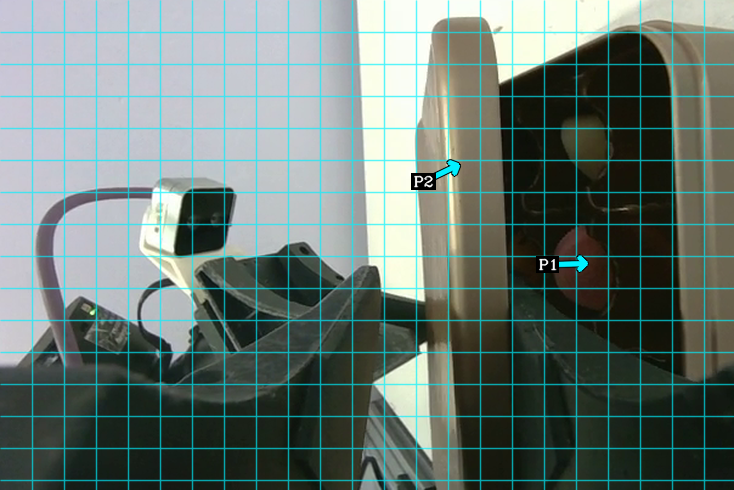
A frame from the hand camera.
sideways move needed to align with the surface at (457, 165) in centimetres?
Right: 0.6 cm.
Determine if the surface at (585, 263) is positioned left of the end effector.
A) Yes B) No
B)
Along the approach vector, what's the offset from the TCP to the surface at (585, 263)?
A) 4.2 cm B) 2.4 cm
B)
